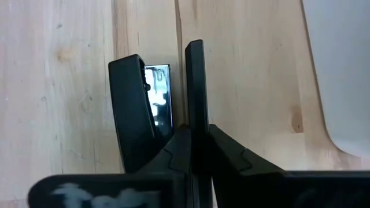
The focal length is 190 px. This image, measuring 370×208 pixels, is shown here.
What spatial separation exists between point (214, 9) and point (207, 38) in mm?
22

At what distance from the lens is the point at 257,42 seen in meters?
0.136

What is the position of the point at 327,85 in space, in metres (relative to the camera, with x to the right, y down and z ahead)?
(0.103, -0.013, 0.134)

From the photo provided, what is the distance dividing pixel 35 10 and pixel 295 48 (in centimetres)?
18.0

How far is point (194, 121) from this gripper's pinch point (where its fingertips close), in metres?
0.012

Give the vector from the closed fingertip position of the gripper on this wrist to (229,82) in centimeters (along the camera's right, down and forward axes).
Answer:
(2.2, -3.4, 2.3)

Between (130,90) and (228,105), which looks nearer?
(130,90)

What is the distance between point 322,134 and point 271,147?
4.3cm

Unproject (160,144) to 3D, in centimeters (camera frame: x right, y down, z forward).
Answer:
(-1.2, 2.1, 10.0)

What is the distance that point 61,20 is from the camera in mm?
121

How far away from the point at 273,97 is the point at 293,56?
0.035 metres

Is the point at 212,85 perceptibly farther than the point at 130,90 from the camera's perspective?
Yes

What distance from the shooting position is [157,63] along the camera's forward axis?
127mm

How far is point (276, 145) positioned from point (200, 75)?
78mm

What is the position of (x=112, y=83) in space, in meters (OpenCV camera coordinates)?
(-0.037, -0.010, 0.097)

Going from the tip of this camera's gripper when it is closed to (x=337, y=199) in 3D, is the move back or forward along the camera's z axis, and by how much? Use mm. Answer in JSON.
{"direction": "back", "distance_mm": 73}

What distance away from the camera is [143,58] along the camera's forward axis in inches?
4.97

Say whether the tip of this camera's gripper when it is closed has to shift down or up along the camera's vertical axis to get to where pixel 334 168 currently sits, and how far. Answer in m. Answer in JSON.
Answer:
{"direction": "down", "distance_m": 0.029}

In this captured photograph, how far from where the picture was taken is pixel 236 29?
0.441 ft

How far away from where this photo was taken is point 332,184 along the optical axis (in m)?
0.034

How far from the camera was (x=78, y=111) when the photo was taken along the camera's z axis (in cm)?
12.0

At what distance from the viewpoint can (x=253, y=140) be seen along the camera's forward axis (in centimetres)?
13.2

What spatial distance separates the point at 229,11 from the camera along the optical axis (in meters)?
0.134

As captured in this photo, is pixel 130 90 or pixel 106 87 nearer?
pixel 130 90
